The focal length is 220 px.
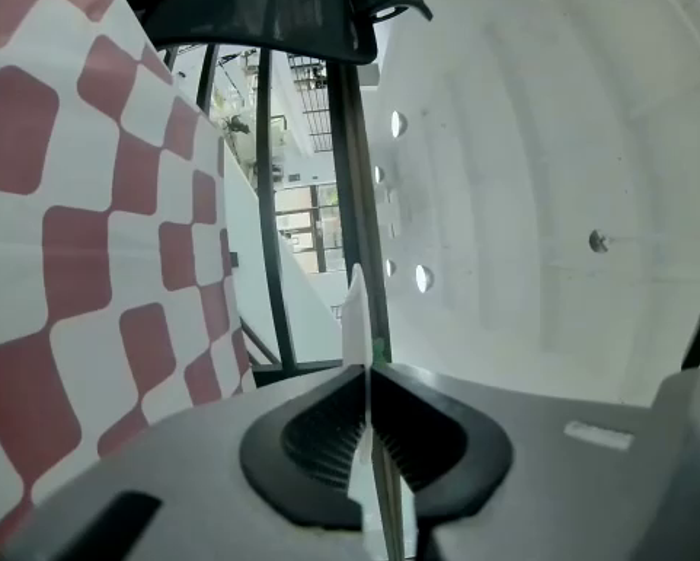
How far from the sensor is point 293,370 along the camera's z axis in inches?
20.79

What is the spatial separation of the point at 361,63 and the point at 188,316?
1.713ft

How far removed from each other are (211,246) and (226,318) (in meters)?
0.13

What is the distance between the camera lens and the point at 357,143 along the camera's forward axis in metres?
0.44

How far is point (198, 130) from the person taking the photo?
276 millimetres

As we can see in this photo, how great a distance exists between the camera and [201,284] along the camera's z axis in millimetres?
304

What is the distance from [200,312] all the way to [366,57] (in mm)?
533

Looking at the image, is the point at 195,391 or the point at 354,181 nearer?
the point at 195,391

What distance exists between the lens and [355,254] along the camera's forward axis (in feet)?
1.56

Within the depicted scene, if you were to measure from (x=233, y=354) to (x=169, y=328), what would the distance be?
16.1cm

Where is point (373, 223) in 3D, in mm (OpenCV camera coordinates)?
(51, -126, 474)

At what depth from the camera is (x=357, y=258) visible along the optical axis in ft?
1.56

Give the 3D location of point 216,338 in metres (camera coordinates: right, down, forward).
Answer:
(-0.216, 0.097, 0.325)

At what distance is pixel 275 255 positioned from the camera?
19.49 inches

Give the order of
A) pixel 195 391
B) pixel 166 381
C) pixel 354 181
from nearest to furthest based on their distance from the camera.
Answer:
pixel 166 381
pixel 195 391
pixel 354 181

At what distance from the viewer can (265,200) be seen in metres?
0.47

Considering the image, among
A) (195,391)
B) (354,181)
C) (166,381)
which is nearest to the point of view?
(166,381)

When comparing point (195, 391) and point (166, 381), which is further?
point (195, 391)

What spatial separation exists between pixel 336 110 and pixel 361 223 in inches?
11.20

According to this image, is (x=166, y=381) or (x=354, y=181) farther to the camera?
(x=354, y=181)

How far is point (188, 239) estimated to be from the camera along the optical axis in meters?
0.28

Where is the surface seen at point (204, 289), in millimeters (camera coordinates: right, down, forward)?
(-225, 17, 310)

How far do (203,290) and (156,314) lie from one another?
0.10 meters
